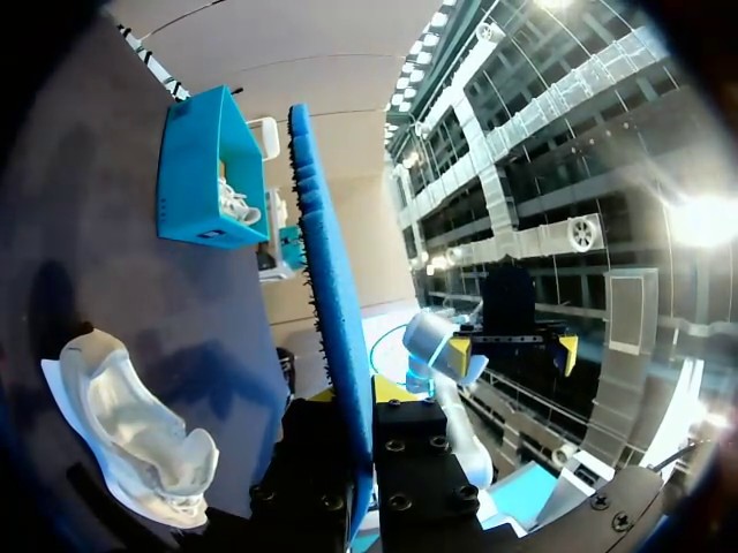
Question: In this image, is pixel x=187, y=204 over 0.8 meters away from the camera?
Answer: no

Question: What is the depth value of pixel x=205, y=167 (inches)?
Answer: 12 inches

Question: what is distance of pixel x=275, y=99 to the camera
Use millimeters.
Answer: 1614 millimeters

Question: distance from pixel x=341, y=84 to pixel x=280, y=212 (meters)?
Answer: 1.31 meters

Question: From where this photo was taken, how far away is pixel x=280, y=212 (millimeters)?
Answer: 2075 millimeters

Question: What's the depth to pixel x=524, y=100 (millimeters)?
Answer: 3124 millimeters

